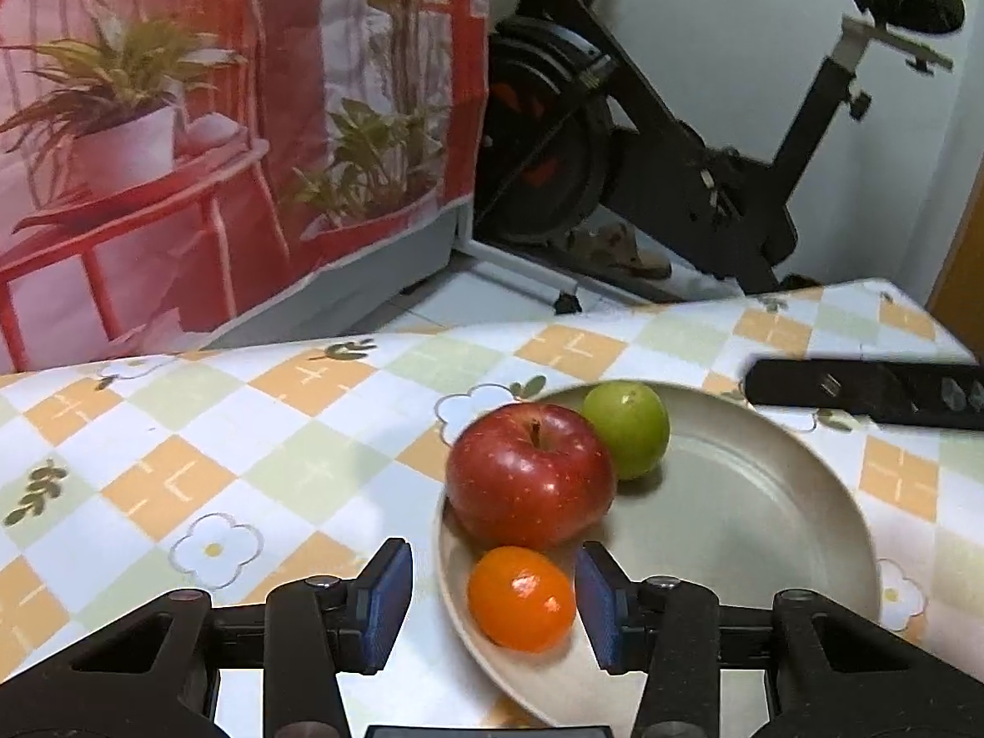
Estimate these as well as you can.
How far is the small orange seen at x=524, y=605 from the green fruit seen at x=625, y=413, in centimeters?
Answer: About 10.3 cm, straight-line.
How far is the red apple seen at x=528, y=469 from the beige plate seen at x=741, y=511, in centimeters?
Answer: About 12.3 cm, straight-line.
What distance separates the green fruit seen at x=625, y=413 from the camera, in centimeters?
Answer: Its depth is about 27.4 cm.
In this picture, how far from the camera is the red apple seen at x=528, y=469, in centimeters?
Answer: Maybe 22.9 cm.
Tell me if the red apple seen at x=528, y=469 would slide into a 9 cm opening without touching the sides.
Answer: yes
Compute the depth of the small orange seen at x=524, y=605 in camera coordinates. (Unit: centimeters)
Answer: 21.3 cm or so.
